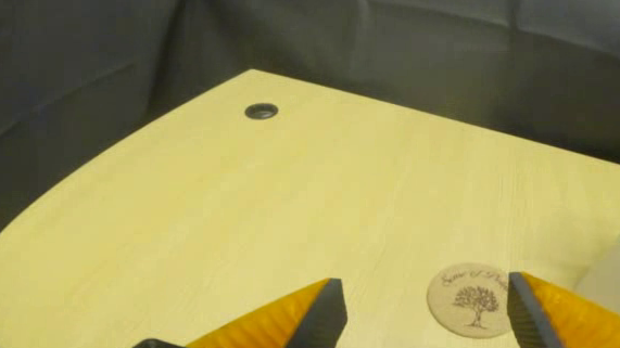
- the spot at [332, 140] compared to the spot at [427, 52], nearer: the spot at [332, 140]
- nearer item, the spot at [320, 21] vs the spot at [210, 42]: the spot at [320, 21]
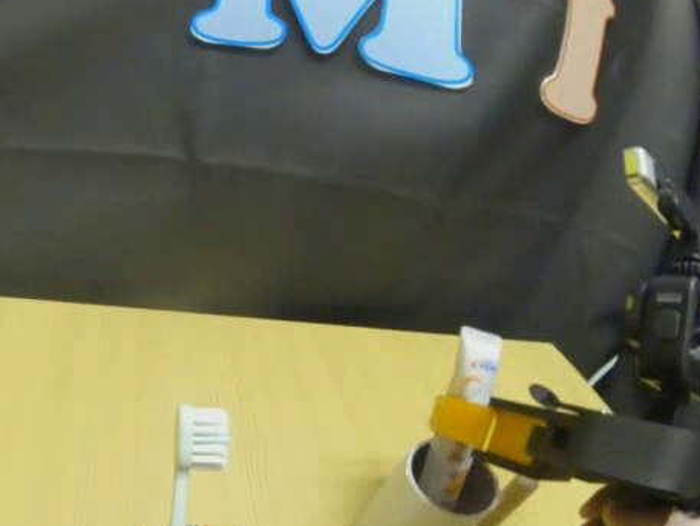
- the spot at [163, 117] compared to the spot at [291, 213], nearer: the spot at [163, 117]
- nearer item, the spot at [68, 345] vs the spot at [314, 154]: the spot at [68, 345]
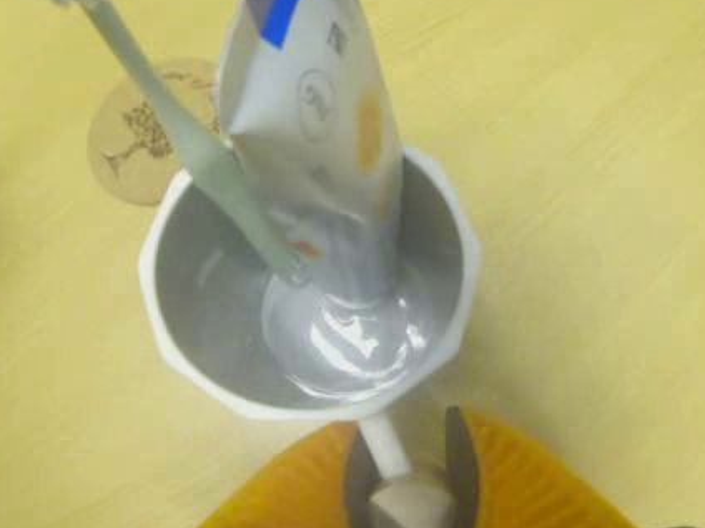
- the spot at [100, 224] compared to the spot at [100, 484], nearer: the spot at [100, 484]
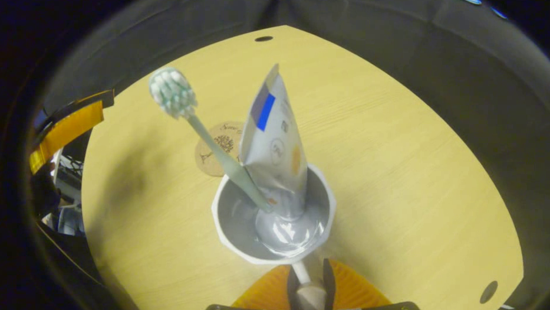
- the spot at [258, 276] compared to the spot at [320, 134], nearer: the spot at [258, 276]
